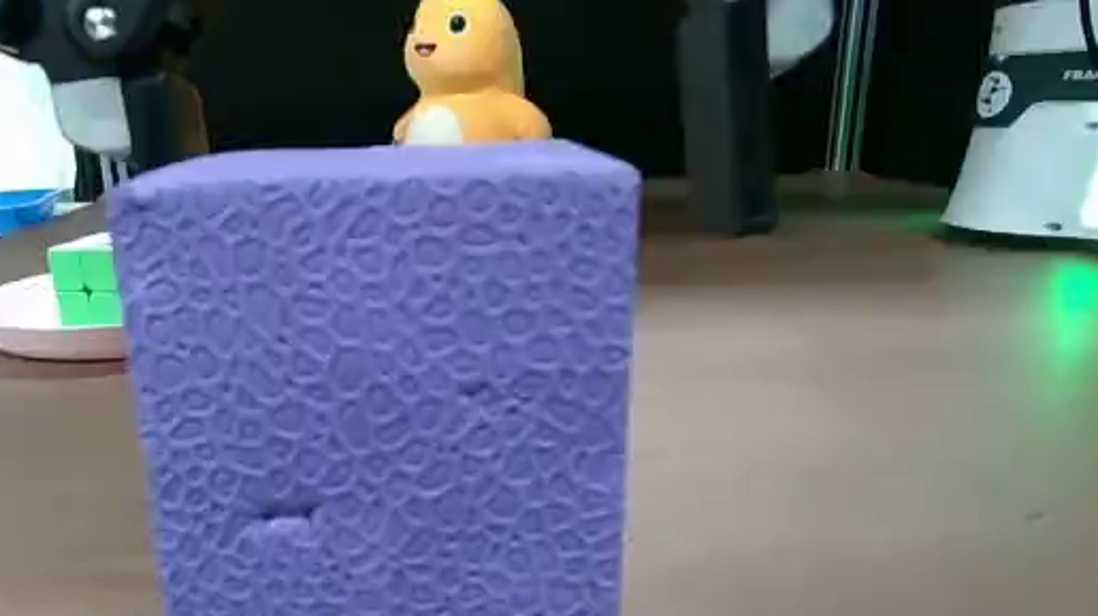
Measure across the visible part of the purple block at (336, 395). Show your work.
Real size ≈ 5.9 cm
Endpoints: (136, 399), (626, 390)
Size in pixels = sqrt((626 - 136)^2 + (399 - 390)^2) = 490 px
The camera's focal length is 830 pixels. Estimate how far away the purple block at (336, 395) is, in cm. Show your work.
Depth = focal length * real size / size in pixels = 830 * 5.9 / 490 = 10.0 cm
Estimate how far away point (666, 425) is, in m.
0.336
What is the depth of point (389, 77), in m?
1.264
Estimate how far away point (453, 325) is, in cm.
9.6
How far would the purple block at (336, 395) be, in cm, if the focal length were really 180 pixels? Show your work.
Depth = focal length * real size / size in pixels = 180 * 5.9 / 490 = 2.2 cm
